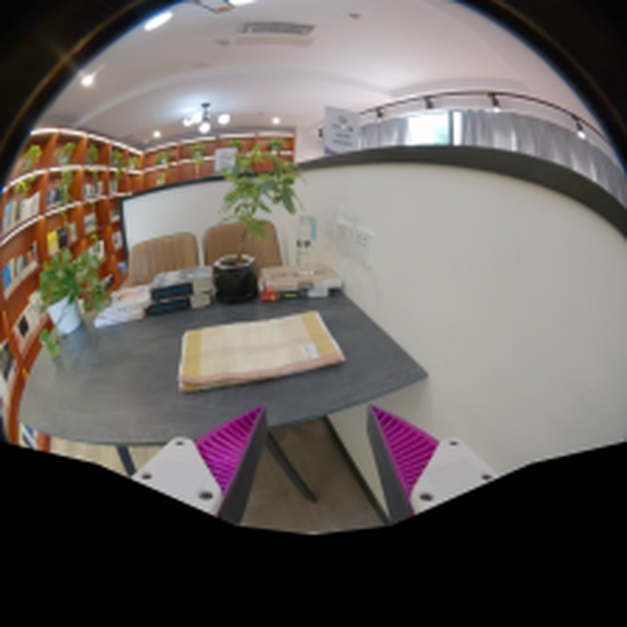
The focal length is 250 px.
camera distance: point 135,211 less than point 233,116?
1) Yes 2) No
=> 1) Yes
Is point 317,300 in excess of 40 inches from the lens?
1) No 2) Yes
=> 1) No
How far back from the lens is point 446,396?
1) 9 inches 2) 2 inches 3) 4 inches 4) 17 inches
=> 4) 17 inches
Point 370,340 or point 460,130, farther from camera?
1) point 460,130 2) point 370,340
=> 1) point 460,130
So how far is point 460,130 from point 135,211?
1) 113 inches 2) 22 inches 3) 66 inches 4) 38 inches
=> 1) 113 inches
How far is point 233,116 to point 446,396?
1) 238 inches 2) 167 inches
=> 2) 167 inches
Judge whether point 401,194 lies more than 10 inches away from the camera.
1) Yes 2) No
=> 1) Yes
